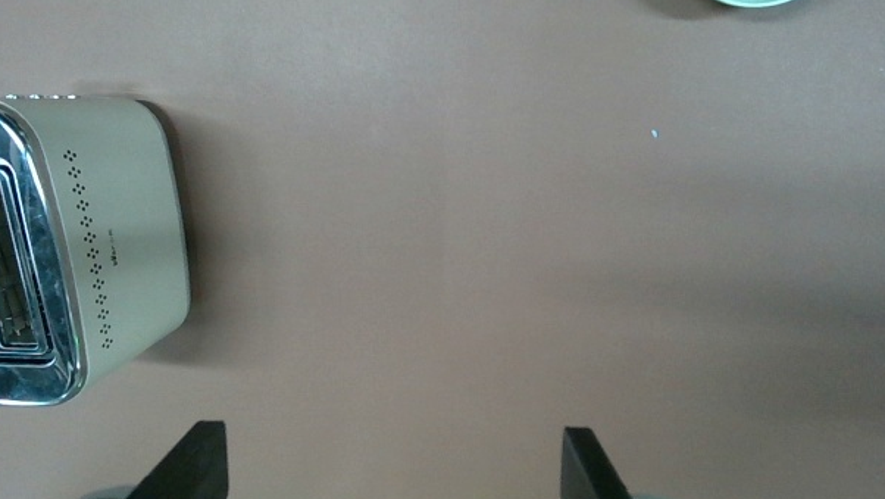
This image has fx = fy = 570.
Prompt: Give the along-axis distance from the fingertip plane to the toaster seen at 61,264.
Options: 12.3 cm | 27.1 cm
Response: 27.1 cm

Prompt: On which side, left or right, of the fingers is the toaster seen at 61,264?
Options: right | left
Response: left

Prompt: on the wrist cam picture how far up or down is the toaster seen at 61,264 from where the fingers aim
Options: 2.2 cm down | 2.2 cm up
Response: 2.2 cm up

